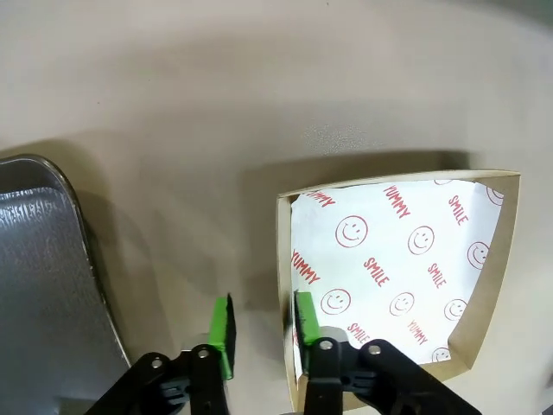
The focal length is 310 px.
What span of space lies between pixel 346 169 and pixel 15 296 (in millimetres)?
217

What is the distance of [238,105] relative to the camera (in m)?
0.138

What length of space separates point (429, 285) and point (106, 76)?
0.218 metres

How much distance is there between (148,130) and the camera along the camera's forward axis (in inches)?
5.39

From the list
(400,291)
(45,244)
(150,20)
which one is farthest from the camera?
(400,291)

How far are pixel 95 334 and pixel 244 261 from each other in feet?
0.340

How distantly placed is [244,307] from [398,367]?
0.337ft

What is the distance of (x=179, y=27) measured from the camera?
12.4 cm

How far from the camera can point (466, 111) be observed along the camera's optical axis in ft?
0.491

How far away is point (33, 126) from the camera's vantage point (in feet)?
0.418

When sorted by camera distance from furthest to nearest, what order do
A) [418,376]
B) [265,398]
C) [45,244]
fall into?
1. [265,398]
2. [45,244]
3. [418,376]

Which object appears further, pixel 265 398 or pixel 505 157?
pixel 265 398

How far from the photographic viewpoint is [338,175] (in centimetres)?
15.4

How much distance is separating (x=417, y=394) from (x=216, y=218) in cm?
11.7

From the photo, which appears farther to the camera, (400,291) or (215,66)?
(400,291)

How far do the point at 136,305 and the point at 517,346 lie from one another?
1.125 ft

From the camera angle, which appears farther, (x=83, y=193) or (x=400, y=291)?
(x=400, y=291)

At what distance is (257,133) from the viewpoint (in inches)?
5.64

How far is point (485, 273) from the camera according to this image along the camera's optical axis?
16.0cm

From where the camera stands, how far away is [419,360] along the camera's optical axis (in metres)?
0.191

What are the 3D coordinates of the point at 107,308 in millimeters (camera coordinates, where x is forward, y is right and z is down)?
(154, -91, 53)

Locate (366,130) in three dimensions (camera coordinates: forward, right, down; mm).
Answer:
(148, 48, -41)

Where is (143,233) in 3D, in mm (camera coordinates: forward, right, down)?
(152, -65, 10)
